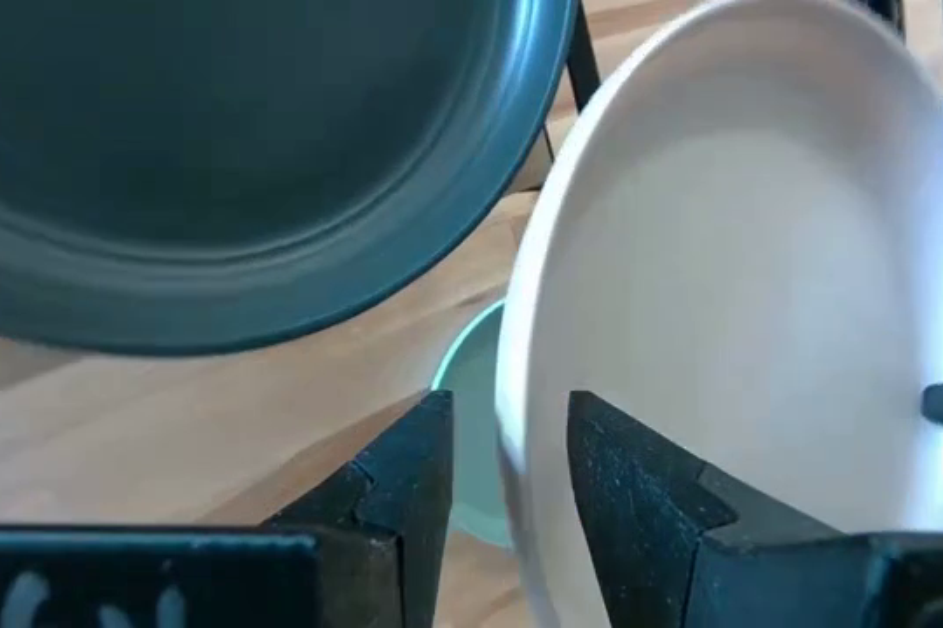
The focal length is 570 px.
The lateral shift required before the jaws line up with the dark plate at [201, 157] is 74 millimetres to the left.
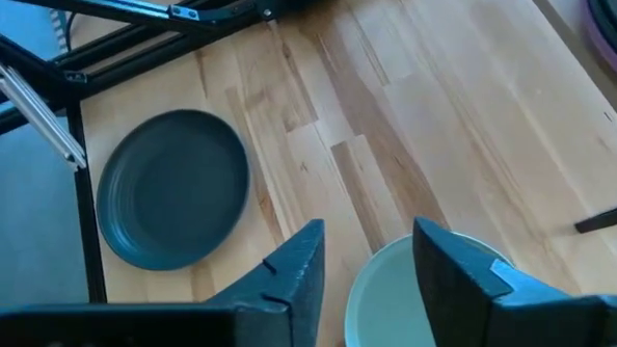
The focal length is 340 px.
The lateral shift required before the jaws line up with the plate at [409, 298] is 63 millimetres to the right.
